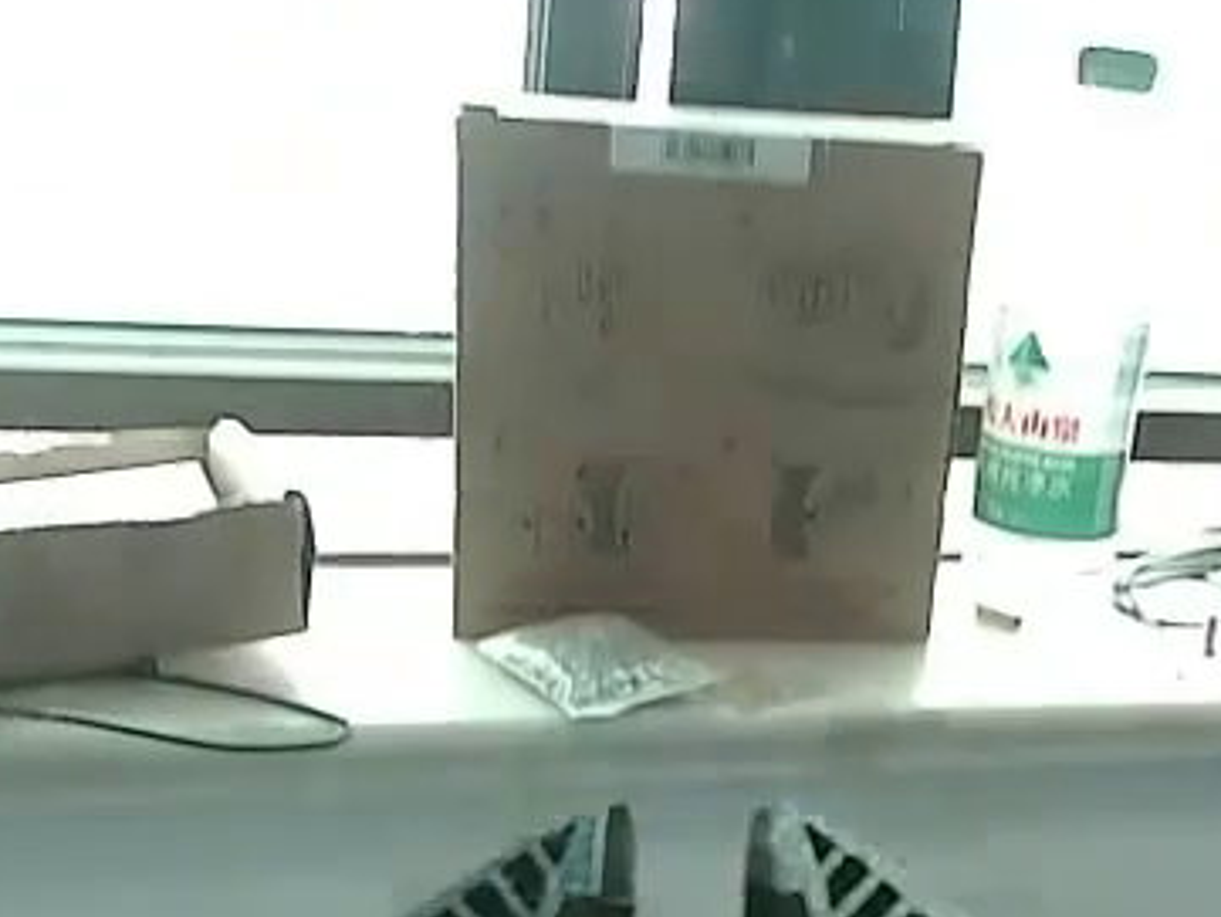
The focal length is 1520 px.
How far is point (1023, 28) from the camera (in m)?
0.872
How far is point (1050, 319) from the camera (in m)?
0.606
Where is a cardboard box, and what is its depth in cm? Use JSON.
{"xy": [711, 302], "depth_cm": 50.8}
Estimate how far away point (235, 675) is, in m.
0.504
